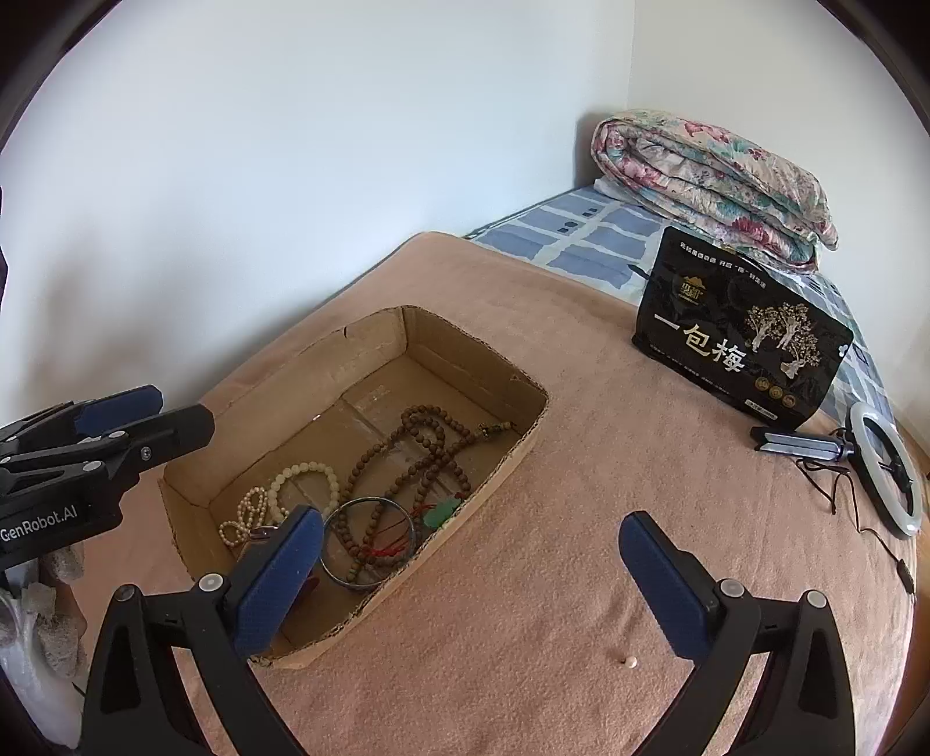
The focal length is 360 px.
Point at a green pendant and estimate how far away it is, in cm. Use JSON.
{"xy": [430, 515], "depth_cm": 24.4}
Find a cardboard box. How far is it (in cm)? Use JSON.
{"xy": [337, 400], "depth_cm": 31.0}
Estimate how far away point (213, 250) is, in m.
0.27
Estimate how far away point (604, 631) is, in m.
0.19
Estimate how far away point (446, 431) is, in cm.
29.0
